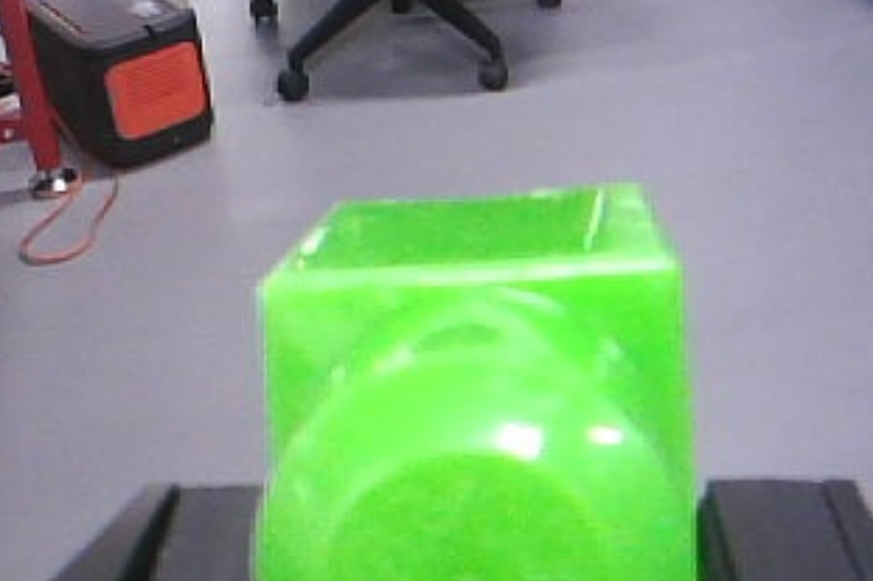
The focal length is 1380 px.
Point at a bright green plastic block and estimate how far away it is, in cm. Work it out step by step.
Location: (472, 551)
Edge pixels: (256, 561), (693, 547)
Span in the image = √((693 − 256)² + (561 − 547)²) = 437 px
Actual span ≈ 2.8 cm
Depth = focal length × actual span / span in the image = 1380 × 2.8 / 437 = 8.8 cm
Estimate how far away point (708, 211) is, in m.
2.205
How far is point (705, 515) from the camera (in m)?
0.102
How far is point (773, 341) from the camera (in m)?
1.914
